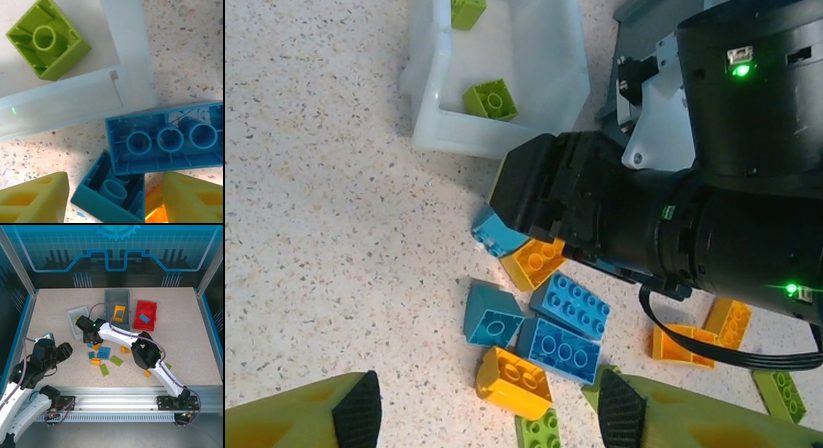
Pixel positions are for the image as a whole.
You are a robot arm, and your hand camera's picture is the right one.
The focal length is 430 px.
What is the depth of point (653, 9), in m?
0.411
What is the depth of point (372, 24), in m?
0.326
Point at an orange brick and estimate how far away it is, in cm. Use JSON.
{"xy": [513, 383], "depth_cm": 29.4}
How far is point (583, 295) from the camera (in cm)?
34.9
